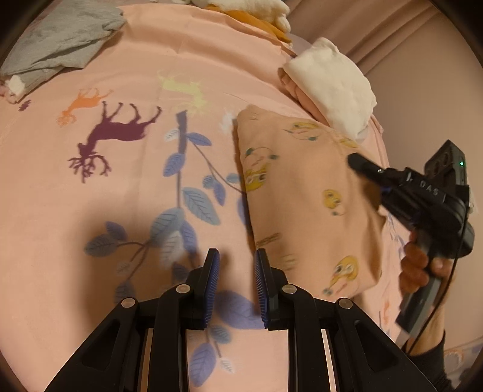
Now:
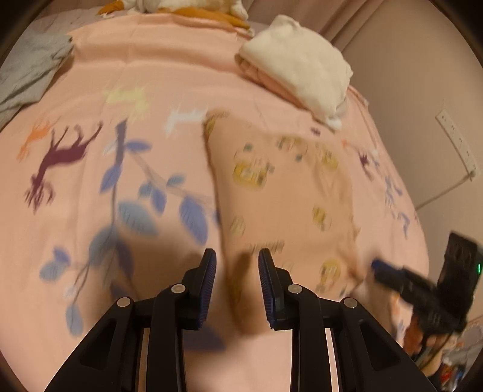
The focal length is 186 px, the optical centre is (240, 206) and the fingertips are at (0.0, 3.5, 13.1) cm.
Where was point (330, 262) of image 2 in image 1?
[347, 260]
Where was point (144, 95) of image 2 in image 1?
[200, 91]
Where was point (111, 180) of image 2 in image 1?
[175, 166]
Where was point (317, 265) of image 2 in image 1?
[333, 265]
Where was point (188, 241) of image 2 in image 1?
[244, 232]
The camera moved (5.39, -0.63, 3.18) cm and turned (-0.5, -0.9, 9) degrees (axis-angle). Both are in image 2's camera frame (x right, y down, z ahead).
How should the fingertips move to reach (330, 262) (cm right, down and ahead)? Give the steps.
Match in image 1: (347, 260)
Lens distortion: too large to triangulate
Depth ≈ 18.1 cm
Right of the camera ≈ 9.8 cm
Down from the camera ≈ 6.1 cm
From the fingertips = (right, down, depth) - fingertips = (9.8, 6.1, 18.1) - (0.0, 3.5, 13.1) = (9.8, 2.6, 5.0) cm
Between the fingers? no
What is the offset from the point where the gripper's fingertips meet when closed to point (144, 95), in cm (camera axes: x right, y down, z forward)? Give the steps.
Match in image 1: (200, 91)
Lens distortion: too large to triangulate
Depth ≈ 20.7 cm
Right of the camera ≈ -13.9 cm
Down from the camera ≈ -16.0 cm
From the fingertips = (right, down, depth) - fingertips = (-13.9, -16.0, 20.7) - (0.0, 3.5, 13.1) = (-13.9, -19.5, 7.6) cm
Between the fingers? no
